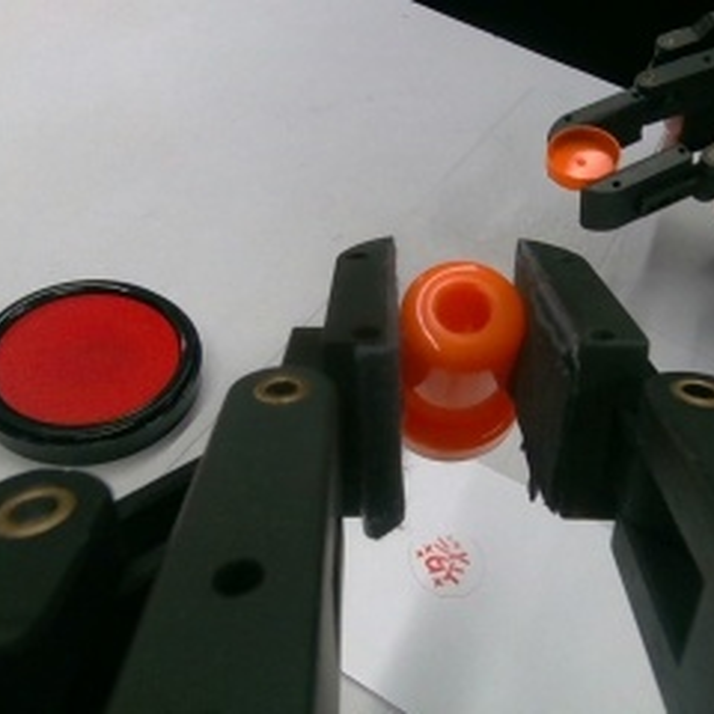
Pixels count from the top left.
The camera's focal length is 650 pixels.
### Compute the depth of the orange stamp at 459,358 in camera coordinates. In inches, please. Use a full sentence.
The orange stamp at 459,358 is at a depth of 3.9 in.

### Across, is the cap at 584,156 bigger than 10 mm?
Yep.

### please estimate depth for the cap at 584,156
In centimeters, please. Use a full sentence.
The distance from the camera to the cap at 584,156 is 23.5 cm.

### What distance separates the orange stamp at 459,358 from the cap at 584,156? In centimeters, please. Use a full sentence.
The real-world distance between the orange stamp at 459,358 and the cap at 584,156 is approximately 16.5 cm.

